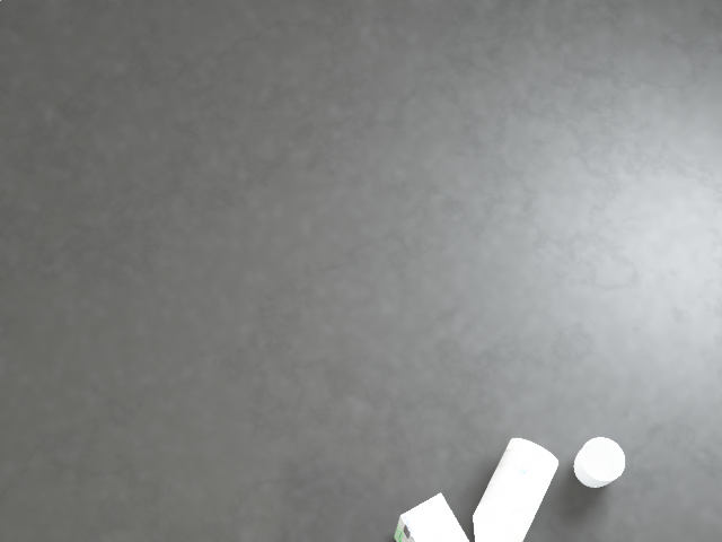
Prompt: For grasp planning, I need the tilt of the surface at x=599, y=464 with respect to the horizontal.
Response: 0°

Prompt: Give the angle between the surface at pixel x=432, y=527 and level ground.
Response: 0°

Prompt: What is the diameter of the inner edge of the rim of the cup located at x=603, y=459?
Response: 4.7 cm

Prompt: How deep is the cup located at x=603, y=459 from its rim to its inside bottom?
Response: 4.5 cm

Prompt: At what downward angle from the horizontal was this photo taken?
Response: 64°

